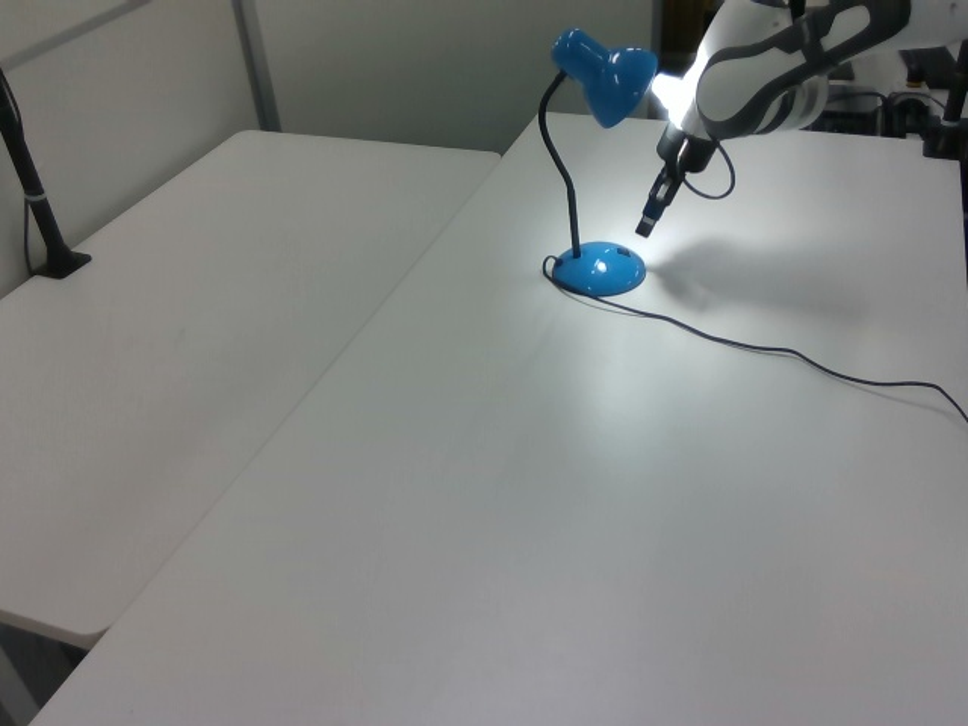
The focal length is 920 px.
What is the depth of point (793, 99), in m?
1.078
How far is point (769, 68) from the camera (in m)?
1.019
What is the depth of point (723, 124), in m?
1.071
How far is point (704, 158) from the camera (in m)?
1.244
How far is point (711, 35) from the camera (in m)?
1.151
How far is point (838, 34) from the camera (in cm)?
96.3
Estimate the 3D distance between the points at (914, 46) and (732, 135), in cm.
20.8
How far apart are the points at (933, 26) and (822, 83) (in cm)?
18.2
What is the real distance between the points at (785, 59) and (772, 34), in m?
0.129
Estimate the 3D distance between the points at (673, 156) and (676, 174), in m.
0.026
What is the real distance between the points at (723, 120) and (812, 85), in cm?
12.8
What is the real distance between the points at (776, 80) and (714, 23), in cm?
17.7
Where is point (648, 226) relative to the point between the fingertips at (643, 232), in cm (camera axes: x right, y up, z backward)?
0.3, 0.5, 2.3
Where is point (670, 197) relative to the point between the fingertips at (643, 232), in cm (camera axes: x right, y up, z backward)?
2.7, 4.0, 6.4
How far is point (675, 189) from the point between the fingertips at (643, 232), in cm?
9.4
